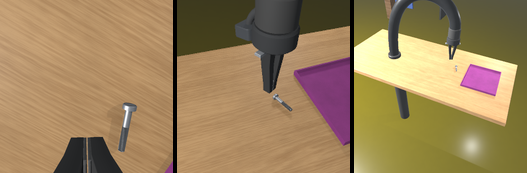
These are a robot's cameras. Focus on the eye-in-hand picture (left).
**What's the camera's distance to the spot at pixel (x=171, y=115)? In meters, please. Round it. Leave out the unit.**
0.18

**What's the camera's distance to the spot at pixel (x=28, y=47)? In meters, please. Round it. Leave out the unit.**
0.17

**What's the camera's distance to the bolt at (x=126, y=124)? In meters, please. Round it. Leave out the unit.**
0.17

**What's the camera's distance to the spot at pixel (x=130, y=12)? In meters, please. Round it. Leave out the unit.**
0.16

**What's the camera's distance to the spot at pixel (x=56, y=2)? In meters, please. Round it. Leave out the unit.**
0.16

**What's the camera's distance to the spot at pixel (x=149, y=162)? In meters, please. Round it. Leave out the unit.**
0.19

